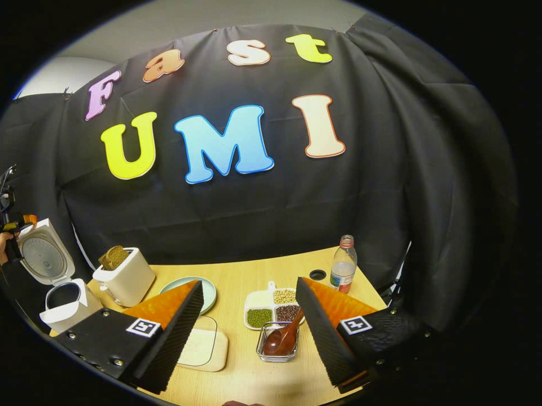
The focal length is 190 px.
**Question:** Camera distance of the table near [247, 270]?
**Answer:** About 61.0 cm from the camera.

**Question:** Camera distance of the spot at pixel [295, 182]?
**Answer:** About 70.0 cm from the camera.

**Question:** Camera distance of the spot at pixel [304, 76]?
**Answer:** About 58.3 cm from the camera.

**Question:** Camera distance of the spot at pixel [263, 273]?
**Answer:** About 58.3 cm from the camera.

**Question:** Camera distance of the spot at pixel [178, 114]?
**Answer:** About 57.1 cm from the camera.

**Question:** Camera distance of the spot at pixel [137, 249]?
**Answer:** About 49.7 cm from the camera.

